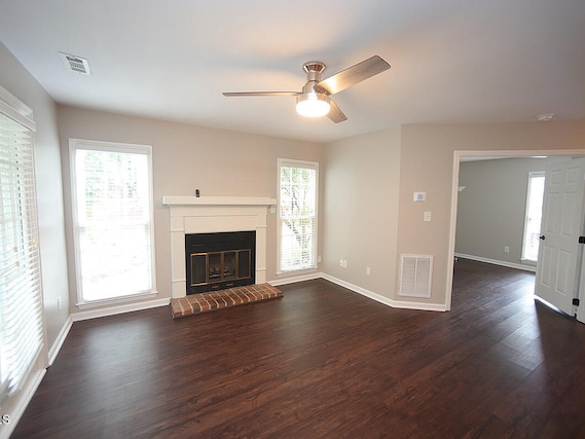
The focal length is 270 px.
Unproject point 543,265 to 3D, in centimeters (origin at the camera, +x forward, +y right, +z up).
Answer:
(380, 376, -69)

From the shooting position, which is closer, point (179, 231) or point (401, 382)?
point (401, 382)

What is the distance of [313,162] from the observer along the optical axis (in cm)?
478

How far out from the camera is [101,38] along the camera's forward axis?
1756mm

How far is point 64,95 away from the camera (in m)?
2.77

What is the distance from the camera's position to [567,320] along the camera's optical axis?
321 cm

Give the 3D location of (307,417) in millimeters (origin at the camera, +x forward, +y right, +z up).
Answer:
(1829, 112, -1367)

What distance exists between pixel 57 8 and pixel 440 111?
3243 millimetres

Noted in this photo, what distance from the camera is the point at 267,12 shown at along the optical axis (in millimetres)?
1447

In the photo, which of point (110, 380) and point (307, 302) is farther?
point (307, 302)

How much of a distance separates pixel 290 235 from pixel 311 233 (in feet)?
1.44

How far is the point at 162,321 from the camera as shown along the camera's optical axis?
326cm

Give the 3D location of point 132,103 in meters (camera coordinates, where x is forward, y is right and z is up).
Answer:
(2.95, -1.72, 1.25)

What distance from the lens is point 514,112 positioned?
283cm

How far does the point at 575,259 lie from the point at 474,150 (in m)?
1.88

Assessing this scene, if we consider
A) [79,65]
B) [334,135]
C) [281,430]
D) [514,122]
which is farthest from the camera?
[334,135]

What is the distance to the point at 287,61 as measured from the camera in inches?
76.3

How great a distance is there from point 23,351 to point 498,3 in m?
3.59

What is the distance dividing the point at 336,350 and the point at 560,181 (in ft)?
12.7

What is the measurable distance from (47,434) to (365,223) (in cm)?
381

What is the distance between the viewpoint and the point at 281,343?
2.76 m

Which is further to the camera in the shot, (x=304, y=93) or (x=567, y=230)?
(x=567, y=230)

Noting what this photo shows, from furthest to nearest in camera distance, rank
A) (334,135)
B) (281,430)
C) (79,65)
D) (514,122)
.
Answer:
(334,135)
(514,122)
(79,65)
(281,430)
